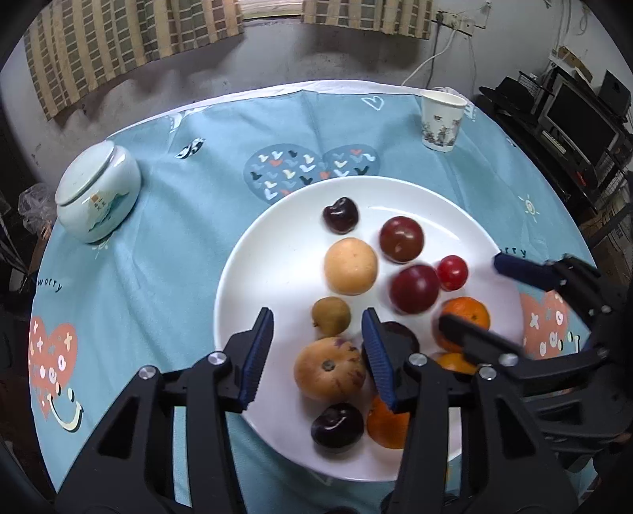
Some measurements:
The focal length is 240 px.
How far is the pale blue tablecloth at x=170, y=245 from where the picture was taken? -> 21.7 cm
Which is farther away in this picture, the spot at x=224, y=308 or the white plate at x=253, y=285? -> the white plate at x=253, y=285
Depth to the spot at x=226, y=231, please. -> 22.7 cm
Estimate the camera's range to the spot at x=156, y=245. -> 21.6 cm
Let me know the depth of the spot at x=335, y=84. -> 39.9 cm
